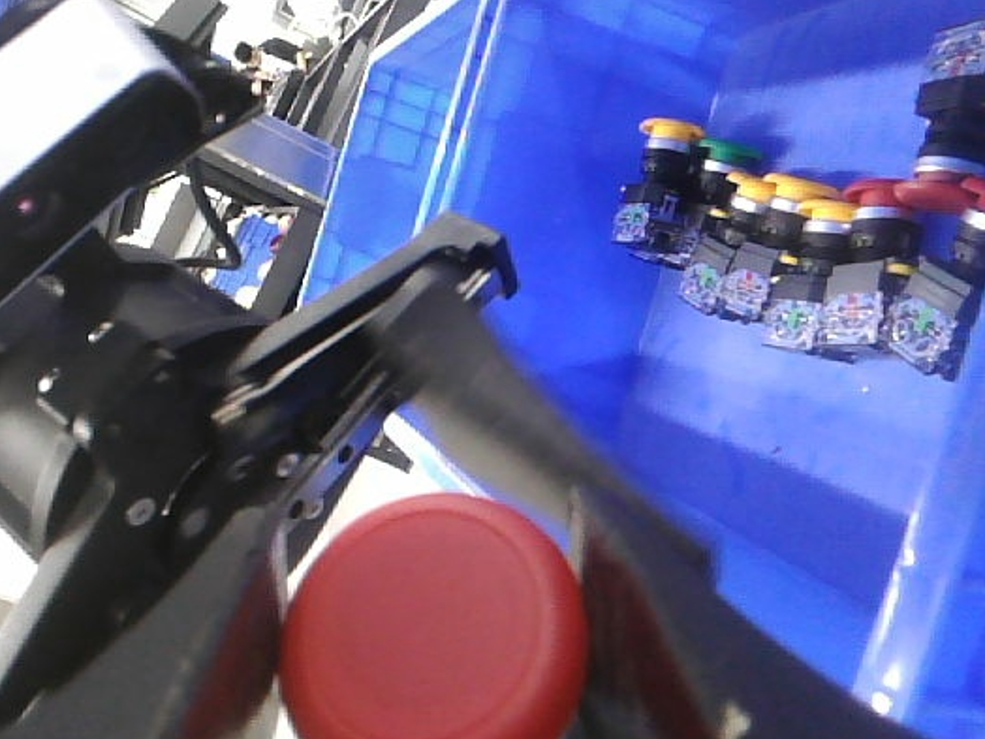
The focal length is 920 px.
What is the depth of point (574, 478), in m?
0.165
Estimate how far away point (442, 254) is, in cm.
17.4
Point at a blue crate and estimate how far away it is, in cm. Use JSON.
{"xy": [719, 454], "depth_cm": 46.9}
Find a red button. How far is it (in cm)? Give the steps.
Location: (435, 640)
Opposite edges: (282, 641), (585, 641)
Size in pixels = 585 - 282 = 303 px
True size: about 3.2 cm
Depth = focal length * true size / size in pixels = 920 * 3.2 / 303 = 9.7 cm
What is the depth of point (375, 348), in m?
0.182
